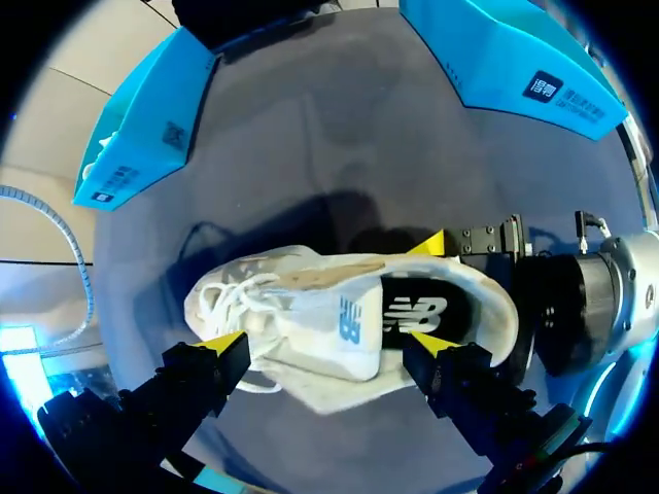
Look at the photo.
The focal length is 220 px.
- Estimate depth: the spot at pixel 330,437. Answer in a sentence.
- In camera coordinates, the spot at pixel 330,437 has a depth of 205 mm.
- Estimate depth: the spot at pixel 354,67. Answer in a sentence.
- In camera coordinates, the spot at pixel 354,67 has a depth of 220 mm.
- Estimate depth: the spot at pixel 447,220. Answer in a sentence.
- In camera coordinates, the spot at pixel 447,220 has a depth of 191 mm.
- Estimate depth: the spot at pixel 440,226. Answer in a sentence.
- In camera coordinates, the spot at pixel 440,226 has a depth of 193 mm.
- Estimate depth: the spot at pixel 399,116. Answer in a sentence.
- In camera coordinates, the spot at pixel 399,116 has a depth of 205 mm.
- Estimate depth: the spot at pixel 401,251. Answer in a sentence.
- In camera coordinates, the spot at pixel 401,251 has a depth of 201 mm.
